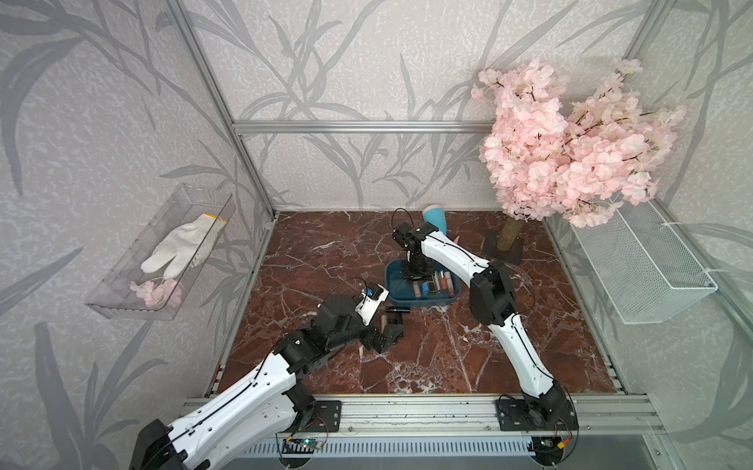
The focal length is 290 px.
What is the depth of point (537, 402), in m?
0.65
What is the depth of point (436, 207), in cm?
114.8
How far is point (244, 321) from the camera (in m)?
0.93
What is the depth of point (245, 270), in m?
1.08
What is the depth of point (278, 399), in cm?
62.8
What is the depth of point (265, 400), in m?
0.50
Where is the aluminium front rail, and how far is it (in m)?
(433, 417), 0.762 m
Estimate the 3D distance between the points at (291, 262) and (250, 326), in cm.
25.8
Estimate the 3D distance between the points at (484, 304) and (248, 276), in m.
0.88
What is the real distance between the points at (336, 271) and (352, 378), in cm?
36.8
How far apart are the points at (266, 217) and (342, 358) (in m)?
0.73
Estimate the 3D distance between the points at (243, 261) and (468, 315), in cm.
83.0
